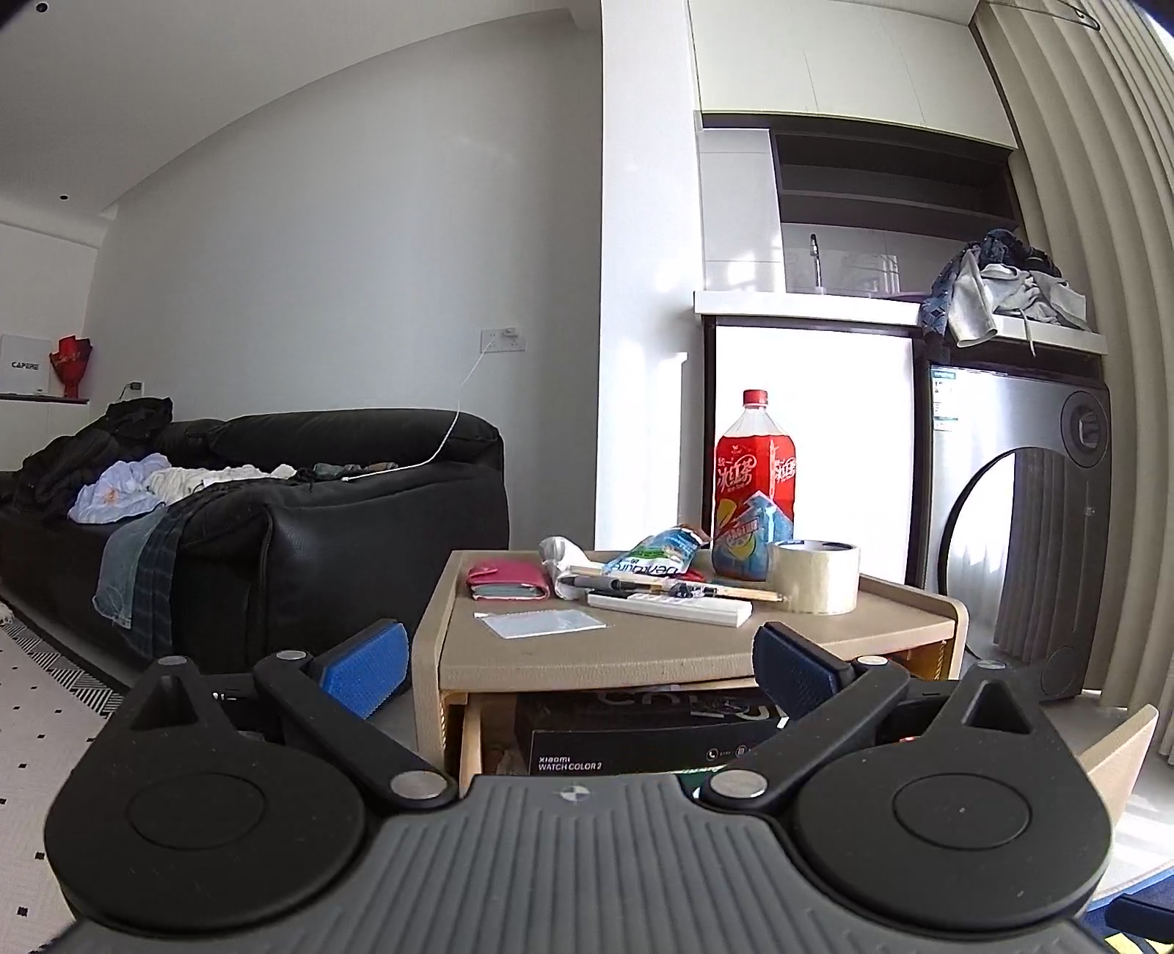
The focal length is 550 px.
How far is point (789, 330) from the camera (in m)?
1.107
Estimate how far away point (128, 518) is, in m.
1.115
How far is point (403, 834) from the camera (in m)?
0.049
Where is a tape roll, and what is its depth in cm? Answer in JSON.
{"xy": [813, 574], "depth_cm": 44.0}
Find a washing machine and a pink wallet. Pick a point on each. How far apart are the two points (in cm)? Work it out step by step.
Washing machine: pixel (1009, 534), depth ≈ 95.2 cm
Pink wallet: pixel (491, 577), depth ≈ 51.1 cm
Offset across the image ≈ 104.9 cm
Depth offset = 95.2 - 51.1 = 44.1 cm
Straight-line distance = √(offset across the image² + depth offset²) = √(104.9² + 44.1²) = 113.8 cm
